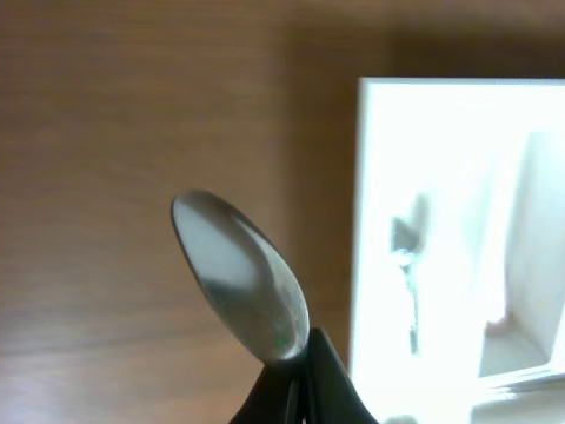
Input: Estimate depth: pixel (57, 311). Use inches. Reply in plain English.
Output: From the lens, pixel (57, 311) is about 10.0 inches away.
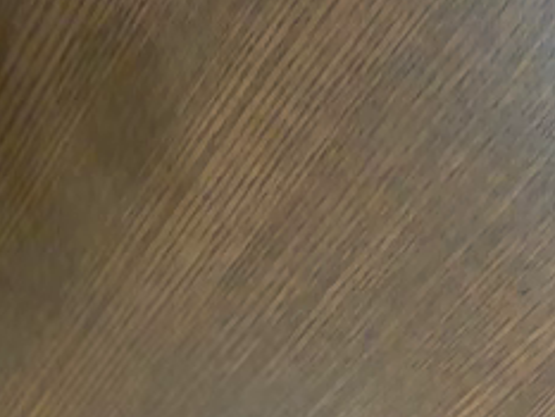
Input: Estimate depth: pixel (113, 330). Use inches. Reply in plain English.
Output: From the lens, pixel (113, 330) is about 9.2 inches away.
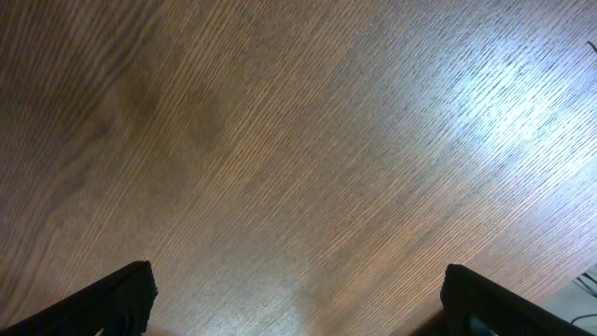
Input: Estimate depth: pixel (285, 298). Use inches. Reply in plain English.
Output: From the lens, pixel (285, 298) is about 10.5 inches away.
